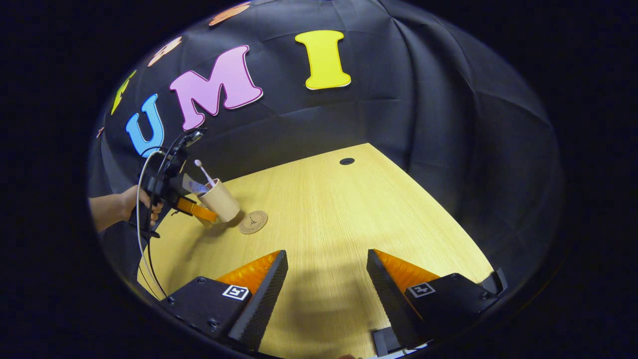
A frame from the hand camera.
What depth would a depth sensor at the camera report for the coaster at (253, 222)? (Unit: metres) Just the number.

0.379

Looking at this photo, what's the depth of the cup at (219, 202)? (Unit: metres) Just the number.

0.322

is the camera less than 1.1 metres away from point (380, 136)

yes

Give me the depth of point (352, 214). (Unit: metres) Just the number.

0.336

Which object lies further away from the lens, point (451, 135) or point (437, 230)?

point (451, 135)

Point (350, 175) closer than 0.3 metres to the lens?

no

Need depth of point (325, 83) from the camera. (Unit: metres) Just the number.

0.464

